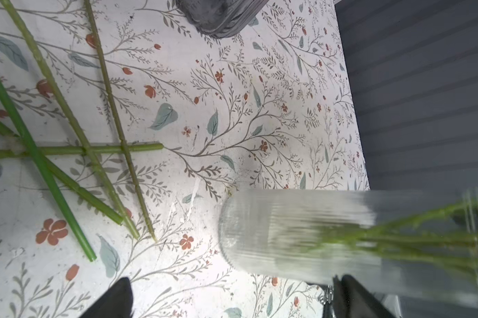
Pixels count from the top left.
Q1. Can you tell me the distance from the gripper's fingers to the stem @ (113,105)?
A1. Approx. 16.1 cm.

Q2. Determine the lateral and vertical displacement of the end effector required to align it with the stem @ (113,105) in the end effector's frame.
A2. 9.5 cm left; 3.9 cm up.

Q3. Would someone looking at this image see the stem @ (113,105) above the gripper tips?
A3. Yes.

